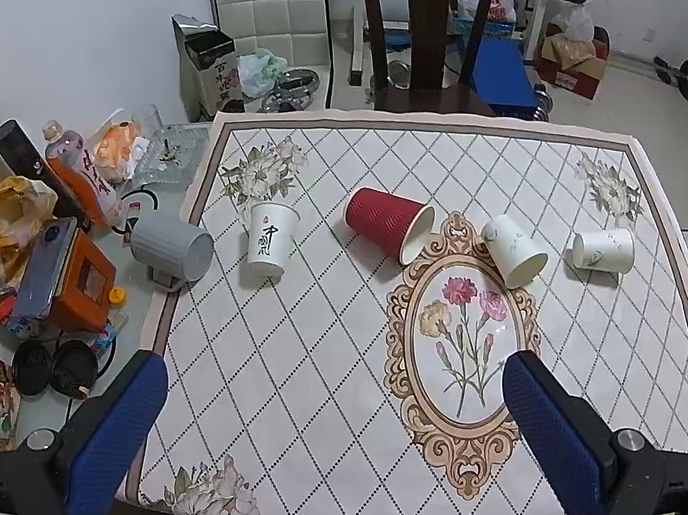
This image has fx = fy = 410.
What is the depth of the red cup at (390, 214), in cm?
55.4
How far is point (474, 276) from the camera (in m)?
0.565
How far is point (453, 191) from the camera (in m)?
0.656
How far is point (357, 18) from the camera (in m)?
2.128
